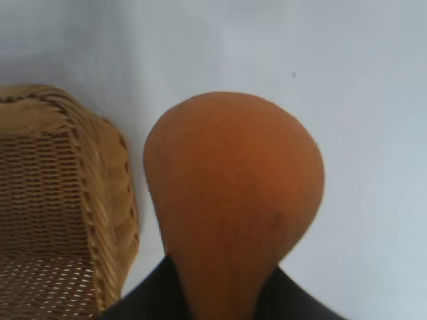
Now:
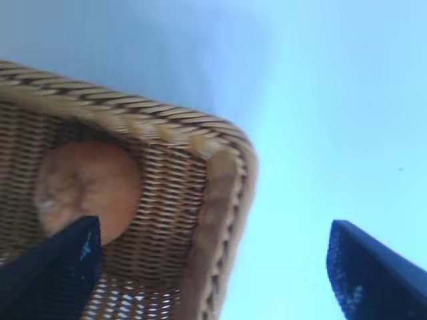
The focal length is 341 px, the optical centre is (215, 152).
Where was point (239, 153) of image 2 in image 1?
[59, 109]
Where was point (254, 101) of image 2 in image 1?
[131, 60]
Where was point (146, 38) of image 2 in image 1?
[30, 43]
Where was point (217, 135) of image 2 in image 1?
[40, 100]
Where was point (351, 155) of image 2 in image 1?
[236, 77]
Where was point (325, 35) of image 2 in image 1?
out of view
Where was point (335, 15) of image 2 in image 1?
out of view
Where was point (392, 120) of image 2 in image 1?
[265, 25]
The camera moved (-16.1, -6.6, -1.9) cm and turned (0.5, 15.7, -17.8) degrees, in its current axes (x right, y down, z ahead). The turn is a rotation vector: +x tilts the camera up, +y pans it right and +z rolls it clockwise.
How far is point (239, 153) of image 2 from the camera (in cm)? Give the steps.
Match in image 1: (59, 109)
Lens distortion: small
Without the rotation = (59, 109) rotated by (-0.5, -15.7, 17.8) degrees = (-46, 35)
Parallax in x = -46 - 239 = -285 px
Pixels from centre = -46 - 215 = -261 px
Depth = (focal length * move right - pixels from centre * move ahead) / parallax = (341 * (-16.1) - (-261) * (-1.9)) / (-285) = (-5490.1 - 495.9) / (-285) = -5986 / (-285) = 21.0 cm
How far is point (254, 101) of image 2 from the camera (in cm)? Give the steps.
Match in image 1: (131, 60)
Lens distortion: small
Without the rotation = (131, 60) rotated by (-0.5, -15.7, 17.8) degrees = (61, 15)
Parallax in x = 61 - 254 = -193 px
Pixels from centre = 61 - 215 = -154 px
Depth = (focal length * move right - pixels from centre * move ahead) / parallax = (341 * (-16.1) - (-154) * (-1.9)) / (-193) = (-5490.1 - 292.6) / (-193) = -5782.7 / (-193) = 30.0 cm
